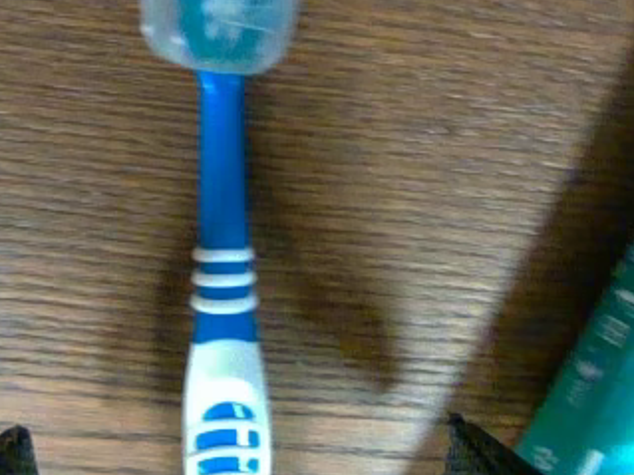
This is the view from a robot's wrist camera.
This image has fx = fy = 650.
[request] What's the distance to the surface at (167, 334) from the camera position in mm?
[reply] 104 millimeters.
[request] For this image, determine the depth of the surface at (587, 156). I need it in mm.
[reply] 105 millimeters.
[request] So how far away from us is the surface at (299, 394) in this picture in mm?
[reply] 110 millimeters.
